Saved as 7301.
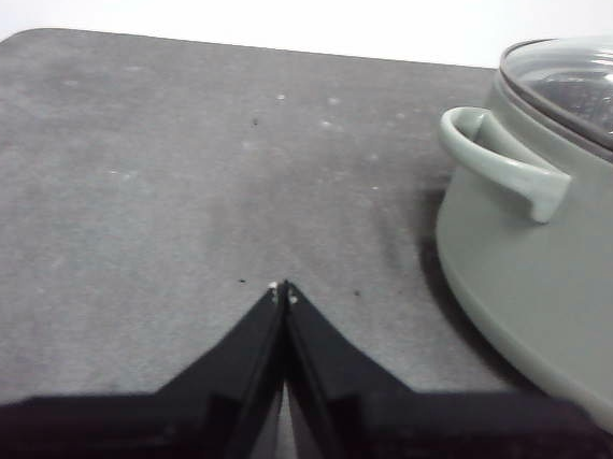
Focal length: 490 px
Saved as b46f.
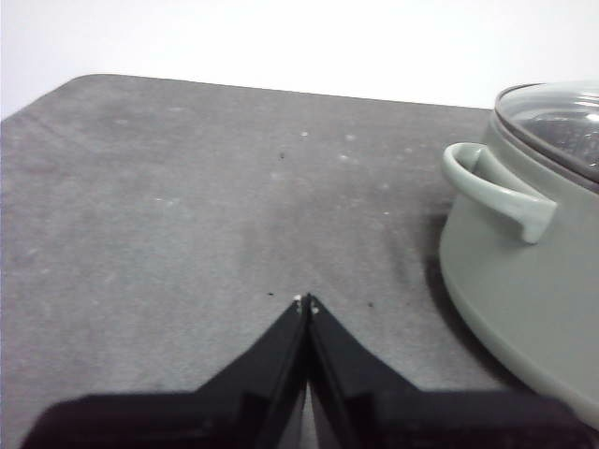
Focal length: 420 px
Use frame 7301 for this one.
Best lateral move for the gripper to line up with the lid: right.
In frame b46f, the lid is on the right.
